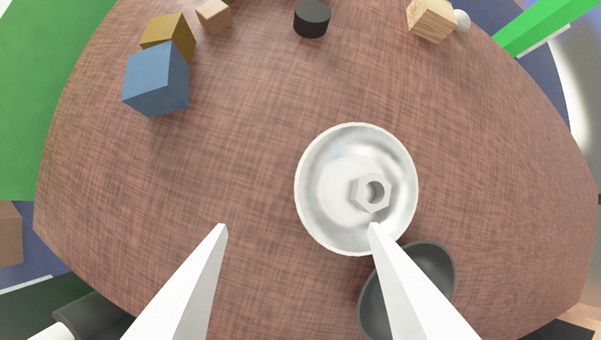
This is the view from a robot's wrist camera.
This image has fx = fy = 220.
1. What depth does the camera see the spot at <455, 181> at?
21.7 cm, roughly.
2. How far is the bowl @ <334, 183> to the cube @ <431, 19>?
My estimate is 24.6 cm.
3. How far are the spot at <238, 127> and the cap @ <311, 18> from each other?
roughly 13.7 cm
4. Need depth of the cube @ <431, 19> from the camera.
Close to 19.9 cm.
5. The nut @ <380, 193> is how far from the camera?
Its depth is about 19.1 cm.
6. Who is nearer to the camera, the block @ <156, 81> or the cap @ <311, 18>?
The block sits closer.
